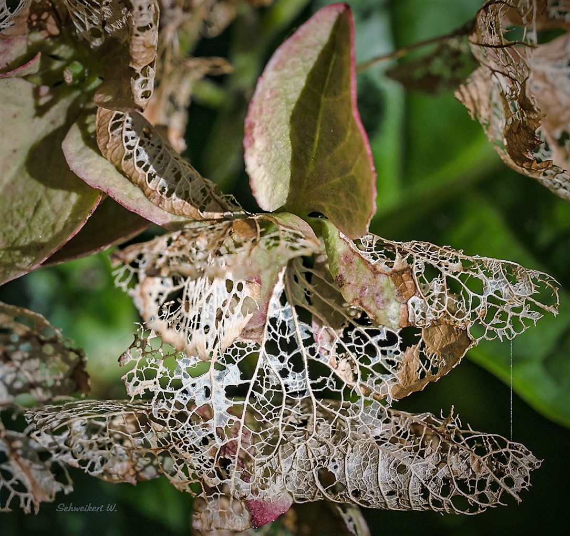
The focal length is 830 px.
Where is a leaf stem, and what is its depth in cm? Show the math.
Location: (414, 47)
Edges: (356, 68), (473, 26)
Apparent size = √((473 − 356)² + (68 − 26)²) = 124 px
True size ≈ 2.1 cm
Depth = focal length × true size ÷ apparent size = 830 × 2.1 ÷ 124 = 14.1 cm
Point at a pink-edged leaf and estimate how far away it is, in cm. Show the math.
Location: (110, 175)
Edges: (68, 134), (176, 228)
Apparent size = √((176 − 68)² + (228 − 134)²) = 143 px
True size ≈ 1.8 cm
Depth = focal length × true size ÷ apparent size = 830 × 1.8 ÷ 143 = 10.4 cm
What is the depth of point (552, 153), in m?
0.120
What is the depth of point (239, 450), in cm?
10.4
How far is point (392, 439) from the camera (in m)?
0.108
